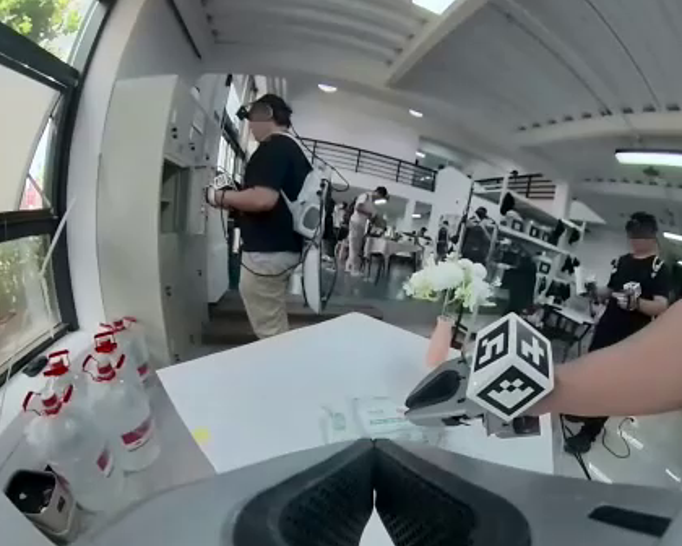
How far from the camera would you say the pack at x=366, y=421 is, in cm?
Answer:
~33cm
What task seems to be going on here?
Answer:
Someone is using hand-held grippers to handle items on a white table.
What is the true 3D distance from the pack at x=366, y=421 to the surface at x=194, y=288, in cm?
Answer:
~188cm
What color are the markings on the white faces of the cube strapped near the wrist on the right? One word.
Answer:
Black
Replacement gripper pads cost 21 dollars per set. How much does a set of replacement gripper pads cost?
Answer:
A set costs 21 dollars.
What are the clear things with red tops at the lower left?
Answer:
Large plastic bottles
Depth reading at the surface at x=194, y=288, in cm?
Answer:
~179cm
